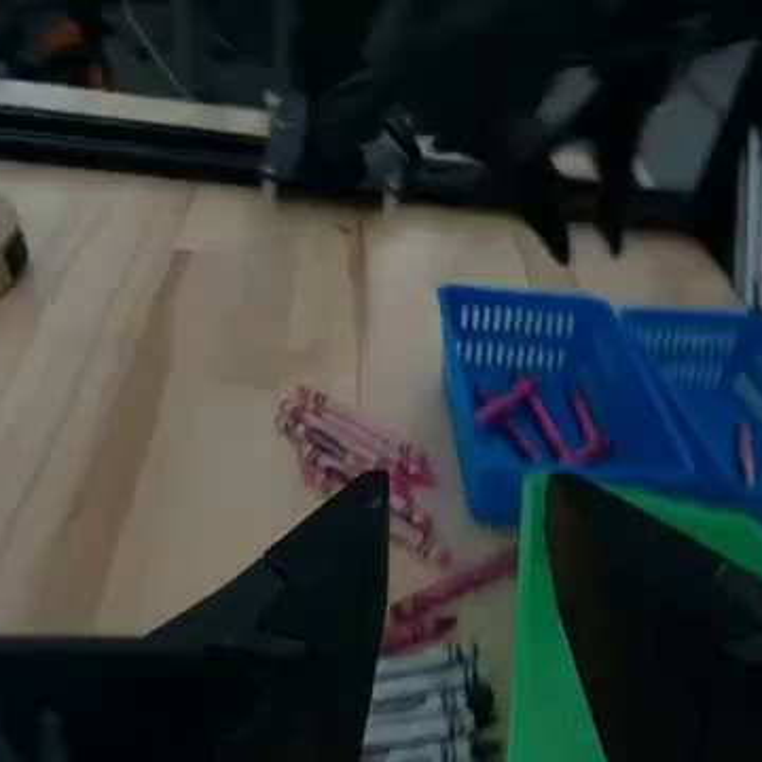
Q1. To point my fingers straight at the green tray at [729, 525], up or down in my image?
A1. Down, as the camera sees it.

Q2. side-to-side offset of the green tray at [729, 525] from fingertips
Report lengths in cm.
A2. Around 13.5 cm to the right.

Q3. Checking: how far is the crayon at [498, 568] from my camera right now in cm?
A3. Approximately 33.8 cm.

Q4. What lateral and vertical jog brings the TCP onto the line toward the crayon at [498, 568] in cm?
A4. That's 3.2 cm to the right and 14.4 cm down.

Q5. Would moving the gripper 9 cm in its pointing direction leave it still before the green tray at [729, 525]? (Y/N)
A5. Y

